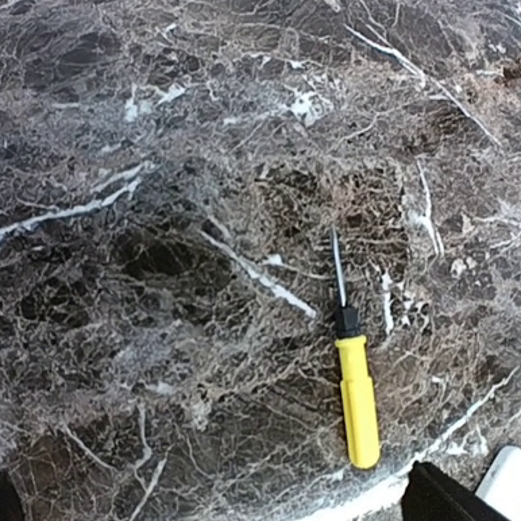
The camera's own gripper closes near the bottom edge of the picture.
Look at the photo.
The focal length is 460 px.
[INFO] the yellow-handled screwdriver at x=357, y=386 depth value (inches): 10
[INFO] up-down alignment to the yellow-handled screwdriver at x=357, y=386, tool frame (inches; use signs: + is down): 3
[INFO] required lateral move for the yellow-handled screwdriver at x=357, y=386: right
